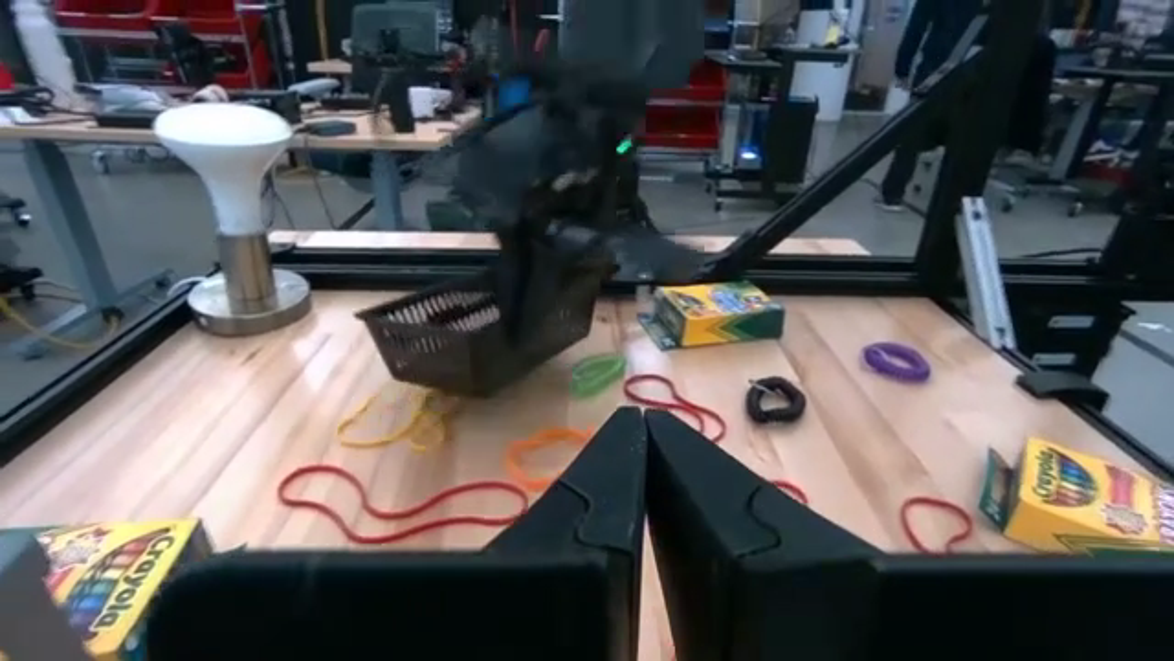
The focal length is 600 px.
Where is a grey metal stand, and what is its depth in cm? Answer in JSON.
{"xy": [66, 219], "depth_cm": 210.2}
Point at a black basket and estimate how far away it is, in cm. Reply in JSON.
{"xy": [437, 329], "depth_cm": 36.6}
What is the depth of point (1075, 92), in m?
3.624
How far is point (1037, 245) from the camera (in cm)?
302.8
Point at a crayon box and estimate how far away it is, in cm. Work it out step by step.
Pixel: (723, 313)
Edge pixels: (640, 319), (781, 309)
Span in the image = sqrt((781 - 640)^2 + (319 - 309)^2) = 141 px
True span: about 12.6 cm
Distance = focal length * true span / span in the image = 600 * 12.6 / 141 = 53.6 cm
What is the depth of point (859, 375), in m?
0.479
